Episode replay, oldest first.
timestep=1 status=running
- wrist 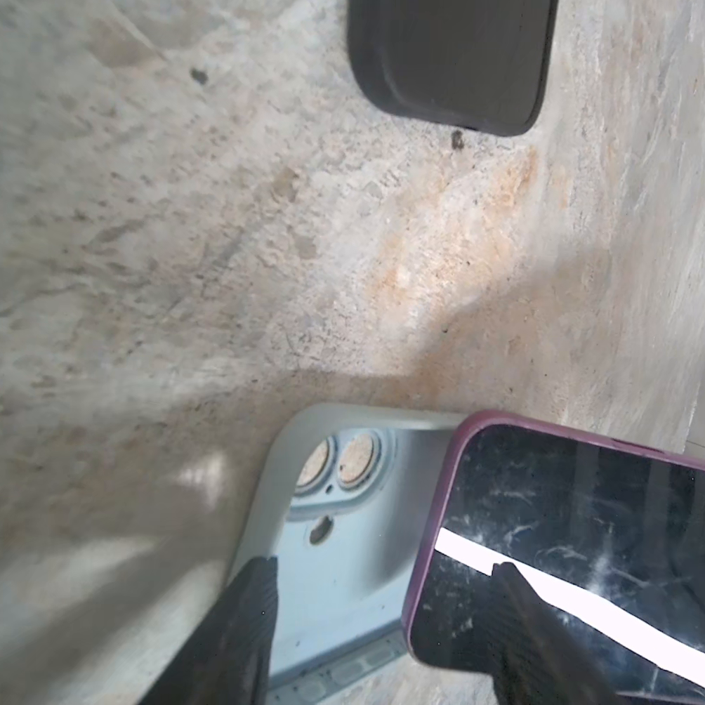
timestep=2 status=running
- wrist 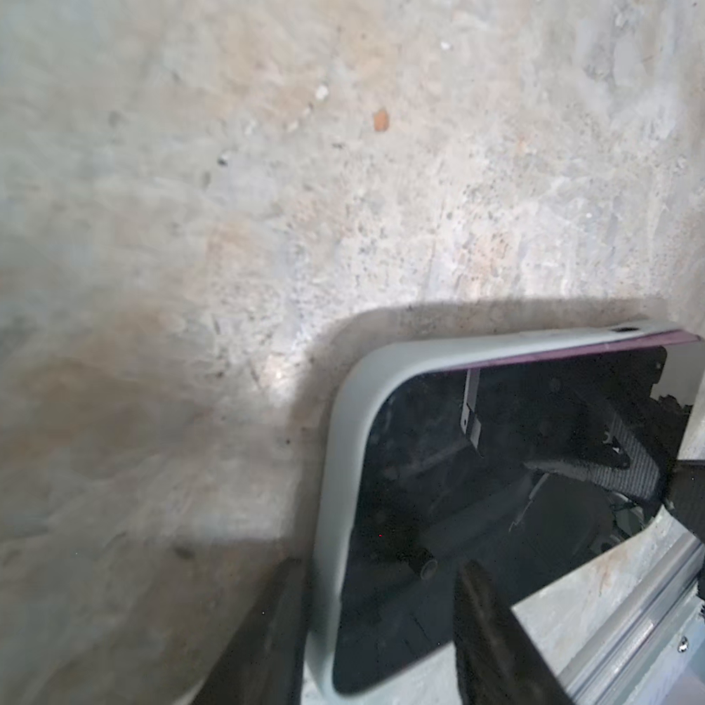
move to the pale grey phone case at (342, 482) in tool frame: Left 6 millimetres, up 25 millimetres, forward 0 millimetres
